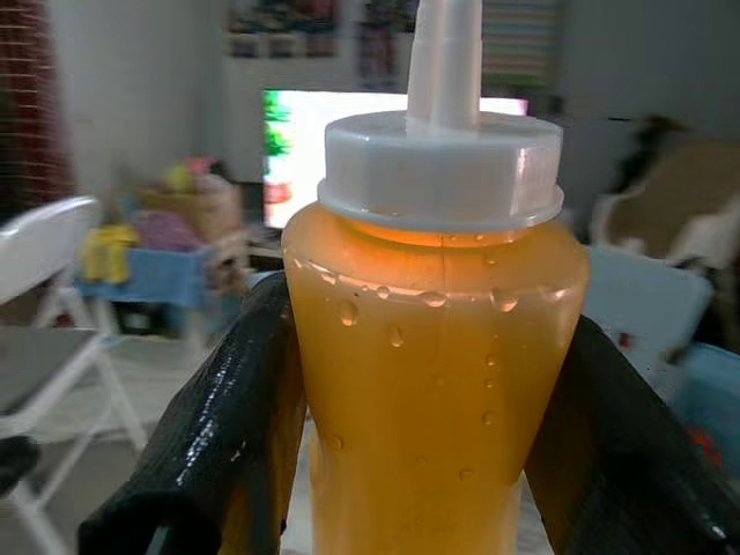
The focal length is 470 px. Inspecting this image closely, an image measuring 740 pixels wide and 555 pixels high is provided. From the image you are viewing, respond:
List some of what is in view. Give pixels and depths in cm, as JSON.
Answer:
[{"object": "white cap", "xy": [442, 169], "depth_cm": 5.9}, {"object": "orange squeeze bottle", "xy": [435, 346], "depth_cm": 6.1}]

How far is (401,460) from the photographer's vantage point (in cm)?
7.1

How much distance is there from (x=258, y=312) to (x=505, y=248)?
1.50 inches

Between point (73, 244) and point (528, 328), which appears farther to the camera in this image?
point (73, 244)

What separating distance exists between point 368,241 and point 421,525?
0.159 feet

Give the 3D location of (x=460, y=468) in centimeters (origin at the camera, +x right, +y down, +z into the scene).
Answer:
(1.4, 3.0, 7.1)

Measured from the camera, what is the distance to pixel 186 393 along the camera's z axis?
60 mm

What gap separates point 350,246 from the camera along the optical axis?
64 mm

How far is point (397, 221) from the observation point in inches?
2.44

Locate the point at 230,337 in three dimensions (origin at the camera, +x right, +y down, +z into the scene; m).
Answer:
(-0.020, 0.009, 0.068)

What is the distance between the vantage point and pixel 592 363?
0.07 metres

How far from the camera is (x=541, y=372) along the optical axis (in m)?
0.07

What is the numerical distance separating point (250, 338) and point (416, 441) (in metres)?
0.03

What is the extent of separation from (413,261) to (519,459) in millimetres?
38

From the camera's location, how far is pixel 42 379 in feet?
2.90

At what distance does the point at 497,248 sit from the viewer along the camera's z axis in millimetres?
64

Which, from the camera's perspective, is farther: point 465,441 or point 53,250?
point 53,250
